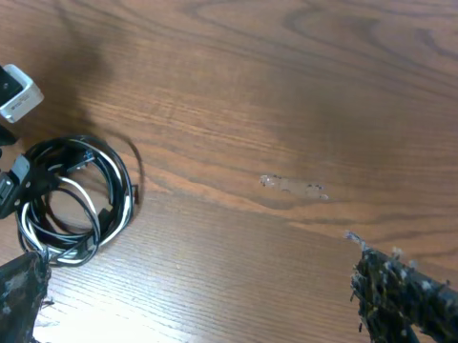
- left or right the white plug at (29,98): left
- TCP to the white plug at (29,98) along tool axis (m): 0.220
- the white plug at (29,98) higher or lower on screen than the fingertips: higher
